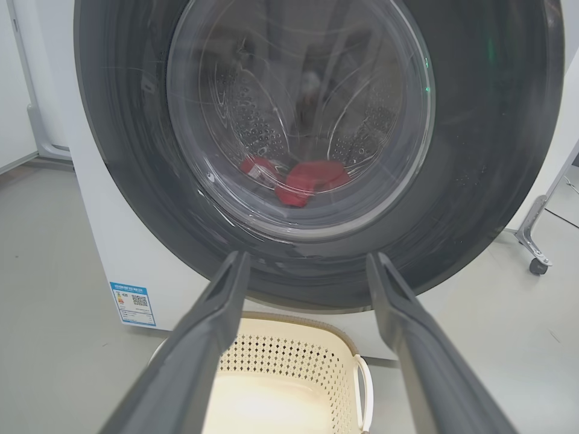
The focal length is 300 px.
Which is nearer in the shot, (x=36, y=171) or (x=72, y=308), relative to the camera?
(x=72, y=308)

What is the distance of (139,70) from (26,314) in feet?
1.930

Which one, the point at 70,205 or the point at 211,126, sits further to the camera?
the point at 70,205

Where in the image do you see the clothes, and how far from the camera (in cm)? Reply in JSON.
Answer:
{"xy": [310, 178], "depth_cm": 45.9}

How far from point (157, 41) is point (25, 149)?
103.1cm

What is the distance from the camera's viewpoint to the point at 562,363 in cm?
63.2

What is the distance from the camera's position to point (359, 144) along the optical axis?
0.415 meters

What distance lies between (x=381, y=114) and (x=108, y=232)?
438 millimetres

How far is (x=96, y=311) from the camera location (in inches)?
25.36

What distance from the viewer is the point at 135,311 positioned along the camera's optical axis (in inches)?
22.19

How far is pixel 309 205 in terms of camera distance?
0.451 m

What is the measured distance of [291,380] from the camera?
0.533m

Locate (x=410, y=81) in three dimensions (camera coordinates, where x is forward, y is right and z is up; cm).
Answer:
(33.1, 13.8, 15.4)

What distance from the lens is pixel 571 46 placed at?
10.84 inches

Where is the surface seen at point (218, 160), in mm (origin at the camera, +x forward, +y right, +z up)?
(431, -99, 79)

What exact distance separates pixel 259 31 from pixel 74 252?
0.756 meters

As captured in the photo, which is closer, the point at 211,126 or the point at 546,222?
the point at 211,126

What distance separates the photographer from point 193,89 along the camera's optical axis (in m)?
0.388
